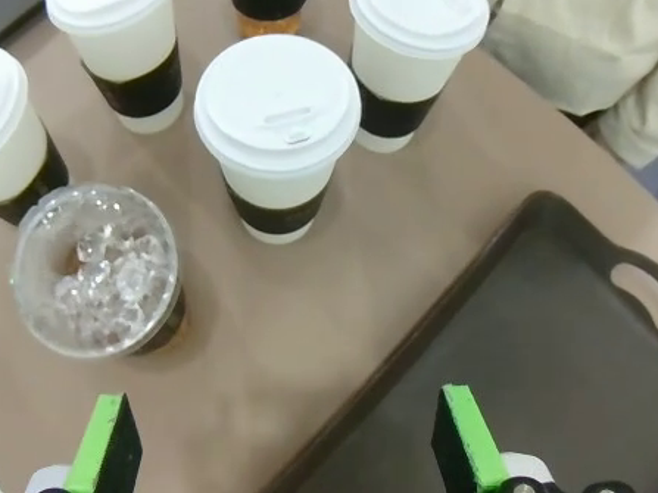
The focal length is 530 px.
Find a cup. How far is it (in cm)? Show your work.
Location: (276, 114)
Endpoints: (196, 96), (334, 164)
Apparent size = sqrt((334 - 196)^2 + (164 - 96)^2) = 154 px
Actual size: about 8.1 cm
Depth = focal length * actual size / apparent size = 530 * 8.1 / 154 = 27.9 cm
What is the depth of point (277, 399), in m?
0.376
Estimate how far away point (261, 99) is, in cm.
26.4
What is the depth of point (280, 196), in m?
0.303
